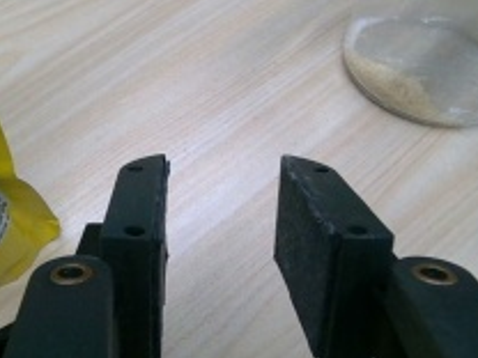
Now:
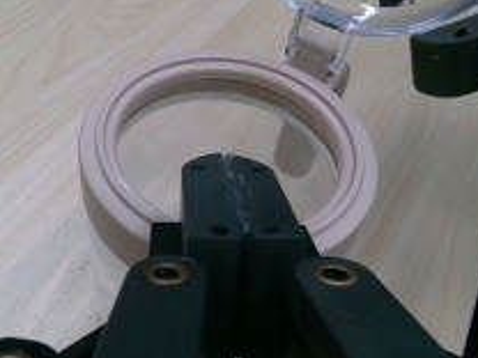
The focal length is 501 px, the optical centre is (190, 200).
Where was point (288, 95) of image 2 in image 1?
out of view
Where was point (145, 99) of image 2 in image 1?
out of view
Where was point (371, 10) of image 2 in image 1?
out of view
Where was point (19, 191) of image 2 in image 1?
out of view
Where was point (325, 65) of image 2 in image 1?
out of view
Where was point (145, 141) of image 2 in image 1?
out of view
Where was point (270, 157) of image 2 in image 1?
out of view
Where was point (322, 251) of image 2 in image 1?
on the gripper
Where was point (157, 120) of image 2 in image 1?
out of view
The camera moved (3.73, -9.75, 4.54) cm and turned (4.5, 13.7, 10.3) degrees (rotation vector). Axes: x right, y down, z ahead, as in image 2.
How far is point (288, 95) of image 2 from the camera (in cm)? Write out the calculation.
Same point in image 1: out of view, so can't triangulate
Estimated depth ≈ 14.6 cm
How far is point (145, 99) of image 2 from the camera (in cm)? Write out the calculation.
Same point in image 1: out of view, so can't triangulate
Estimated depth ≈ 14.2 cm
